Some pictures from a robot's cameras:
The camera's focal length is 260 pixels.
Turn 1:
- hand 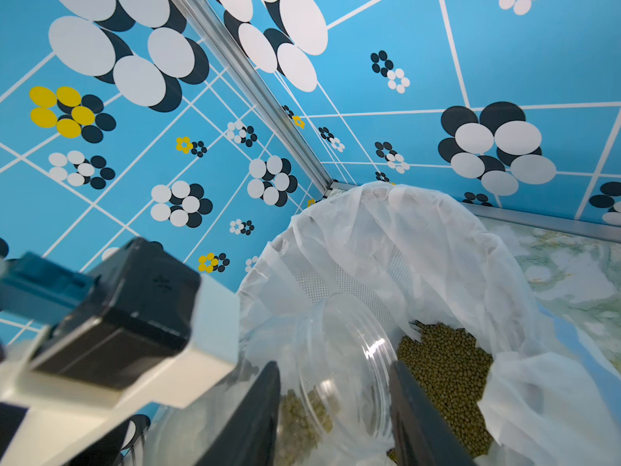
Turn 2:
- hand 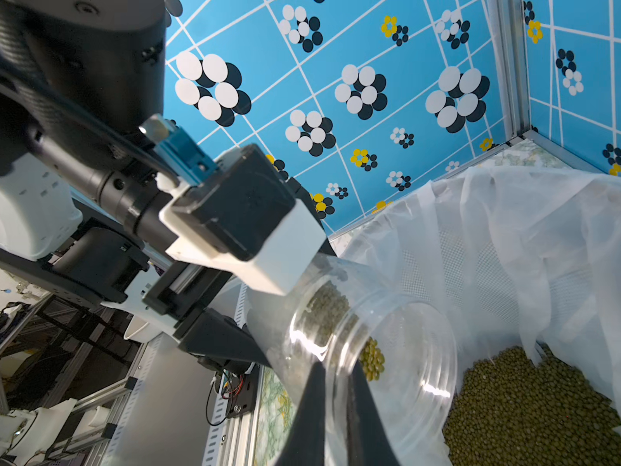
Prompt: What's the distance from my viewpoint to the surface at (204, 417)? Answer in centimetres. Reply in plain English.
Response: It's 59.5 centimeters away.

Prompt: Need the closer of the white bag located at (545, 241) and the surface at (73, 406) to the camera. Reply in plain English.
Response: The white bag located at (545, 241) sits closer.

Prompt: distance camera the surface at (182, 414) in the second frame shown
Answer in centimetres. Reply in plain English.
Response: 63.6 centimeters, roughly.

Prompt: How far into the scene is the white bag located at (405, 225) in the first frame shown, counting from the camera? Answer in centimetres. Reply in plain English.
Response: 23.4 centimeters or so.

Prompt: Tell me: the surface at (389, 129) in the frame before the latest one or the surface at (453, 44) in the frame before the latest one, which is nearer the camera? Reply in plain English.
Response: The surface at (453, 44) in the frame before the latest one, I think.

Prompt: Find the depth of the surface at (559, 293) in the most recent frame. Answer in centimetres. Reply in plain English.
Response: The depth is 22.4 centimeters.

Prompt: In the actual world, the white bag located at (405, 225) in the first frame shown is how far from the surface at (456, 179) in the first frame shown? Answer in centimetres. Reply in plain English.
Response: Around 30.7 centimeters.

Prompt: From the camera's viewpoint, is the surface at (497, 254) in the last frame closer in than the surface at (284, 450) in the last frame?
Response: no

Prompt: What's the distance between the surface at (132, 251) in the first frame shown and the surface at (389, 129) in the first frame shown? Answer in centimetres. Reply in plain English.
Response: The distance is about 47.3 centimeters.

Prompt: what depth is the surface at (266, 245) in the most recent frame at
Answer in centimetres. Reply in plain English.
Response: About 9.6 centimeters from the camera.

